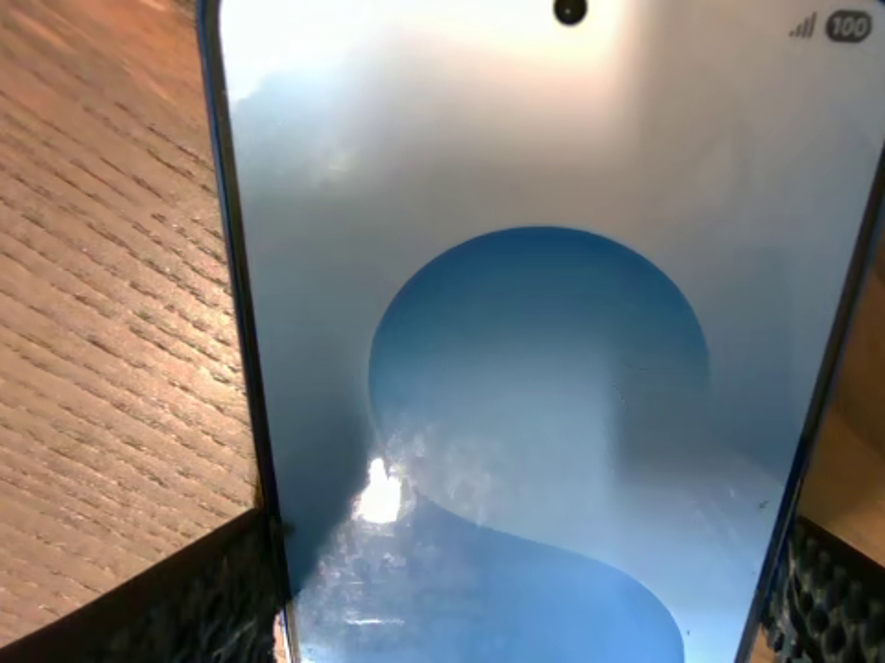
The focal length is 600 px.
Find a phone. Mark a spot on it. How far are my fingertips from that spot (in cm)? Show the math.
Where the fingertips would meet: pixel (522, 544), depth ≈ 9.5 cm
Phone: pixel (554, 190), depth ≈ 6.9 cm
Ahead = object depth - fingertip depth = 6.9 - 9.5 = -2.6 cm
Right of the fingertips ≈ 0.4 cm
Down from the fingertips ≈ -5.0 cm
Total distance = sqrt(ahead^2 + right^2 + down^2) = sqrt((-2.6)^2 + 0.4^2 + (-5.0)^2) = 5.6 cm
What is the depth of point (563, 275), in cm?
7.3
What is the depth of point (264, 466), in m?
0.09
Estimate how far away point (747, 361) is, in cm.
7.8
